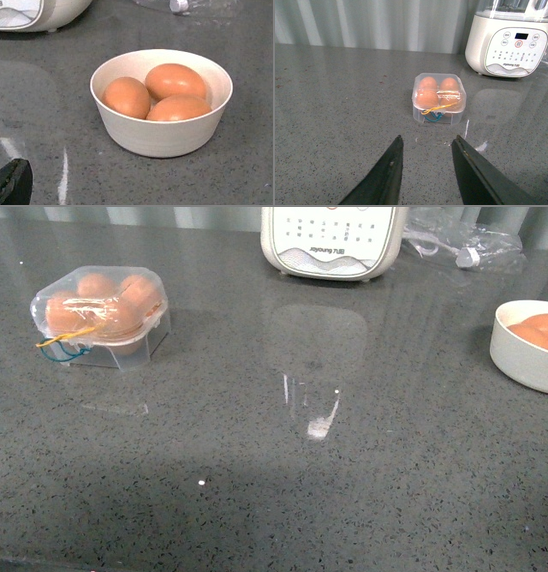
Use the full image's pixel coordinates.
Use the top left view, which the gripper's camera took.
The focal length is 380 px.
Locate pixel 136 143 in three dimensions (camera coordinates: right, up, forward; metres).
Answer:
(0.001, -0.032, 0.300)

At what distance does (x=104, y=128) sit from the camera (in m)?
0.345

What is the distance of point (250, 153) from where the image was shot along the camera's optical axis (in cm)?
31.5

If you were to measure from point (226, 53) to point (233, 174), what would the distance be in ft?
0.704

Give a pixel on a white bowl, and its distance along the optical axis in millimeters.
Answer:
(162, 136), 285 millimeters

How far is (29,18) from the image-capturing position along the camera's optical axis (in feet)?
1.545

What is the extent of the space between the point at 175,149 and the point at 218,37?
257 mm

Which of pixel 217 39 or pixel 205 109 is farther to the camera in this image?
pixel 217 39

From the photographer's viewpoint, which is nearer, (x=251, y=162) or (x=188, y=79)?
(x=251, y=162)

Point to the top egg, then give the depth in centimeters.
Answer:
(176,80), 33.9 centimeters

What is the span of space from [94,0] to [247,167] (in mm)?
421

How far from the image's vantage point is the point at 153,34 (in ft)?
1.703

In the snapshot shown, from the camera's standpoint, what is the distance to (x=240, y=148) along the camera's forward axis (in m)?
0.321

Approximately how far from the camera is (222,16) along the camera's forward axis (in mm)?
572

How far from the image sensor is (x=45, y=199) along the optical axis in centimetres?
27.8

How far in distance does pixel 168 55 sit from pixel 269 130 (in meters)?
0.115

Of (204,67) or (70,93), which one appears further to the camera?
(70,93)

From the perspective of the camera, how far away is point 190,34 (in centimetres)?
51.9

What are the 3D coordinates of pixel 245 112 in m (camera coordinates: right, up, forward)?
(0.105, -0.009, 0.364)
